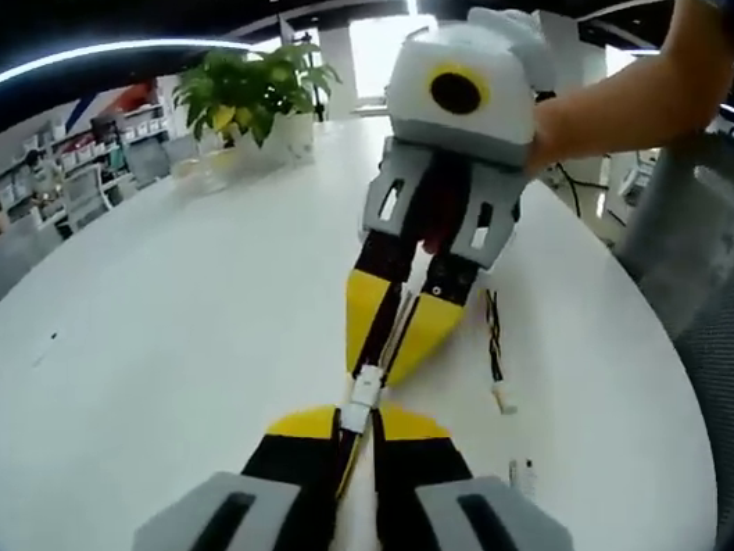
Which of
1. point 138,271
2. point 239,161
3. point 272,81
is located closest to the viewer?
point 138,271

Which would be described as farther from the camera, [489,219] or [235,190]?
[235,190]

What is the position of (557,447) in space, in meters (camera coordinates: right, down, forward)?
(0.092, 0.083, 0.101)

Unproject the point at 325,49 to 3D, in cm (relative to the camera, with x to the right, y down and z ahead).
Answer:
(-75.1, -423.7, 424.7)

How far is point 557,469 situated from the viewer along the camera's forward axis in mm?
91

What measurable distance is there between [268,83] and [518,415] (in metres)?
0.655

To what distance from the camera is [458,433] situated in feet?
0.393

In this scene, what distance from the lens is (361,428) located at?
114mm

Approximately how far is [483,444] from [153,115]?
6.722 m

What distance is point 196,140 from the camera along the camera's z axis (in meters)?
0.605

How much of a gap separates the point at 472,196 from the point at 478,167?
0.065ft

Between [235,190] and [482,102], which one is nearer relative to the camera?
[482,102]

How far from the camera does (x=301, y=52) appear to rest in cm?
48.5

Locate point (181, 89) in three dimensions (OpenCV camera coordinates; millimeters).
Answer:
(-403, -406, 445)

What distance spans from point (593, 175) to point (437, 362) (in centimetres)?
445.6

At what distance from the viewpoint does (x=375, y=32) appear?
156.07 inches

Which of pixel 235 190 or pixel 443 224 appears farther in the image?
pixel 235 190

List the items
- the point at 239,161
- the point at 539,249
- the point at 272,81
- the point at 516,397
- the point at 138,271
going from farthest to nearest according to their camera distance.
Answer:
the point at 239,161
the point at 272,81
the point at 138,271
the point at 539,249
the point at 516,397

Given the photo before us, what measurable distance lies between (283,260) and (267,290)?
4.8 cm

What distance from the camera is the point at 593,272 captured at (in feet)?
0.672

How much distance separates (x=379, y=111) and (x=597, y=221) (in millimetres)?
2559

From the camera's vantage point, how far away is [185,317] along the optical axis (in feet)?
0.682

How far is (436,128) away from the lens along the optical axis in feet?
0.439
